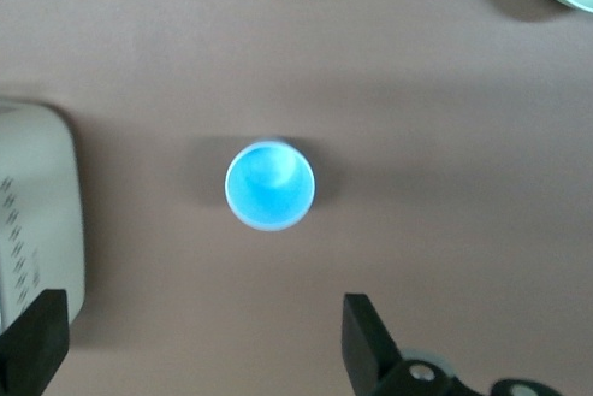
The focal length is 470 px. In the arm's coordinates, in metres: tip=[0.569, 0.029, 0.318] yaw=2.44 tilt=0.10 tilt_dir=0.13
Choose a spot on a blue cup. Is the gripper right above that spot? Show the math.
Blue cup: at (271, 179)
Where the gripper would land: (246, 156)
Error right in the image ≈ 0.024 m
Error up in the image ≈ -0.030 m
Image right, in the arm's axes = (cos(yaw), sin(yaw)) = (cos(2.44), sin(2.44)) = (-0.764, 0.645)
Image up, in the arm's axes = (-sin(yaw), cos(yaw)) = (-0.645, -0.764)
Move = error right × image right + error up × image up = 0.024 × (-0.764, 0.645) + (-0.030) × (-0.645, -0.764) = (0.001, 0.038) m
New position = tip + move = (0.569, 0.029) + (0.001, 0.038) = (0.570, 0.067) m
Distance to move = √(0.001² + 0.038²) = 0.038 m
Lined up (within 0.02 m)? 0.038 ≥ 0.02, so no
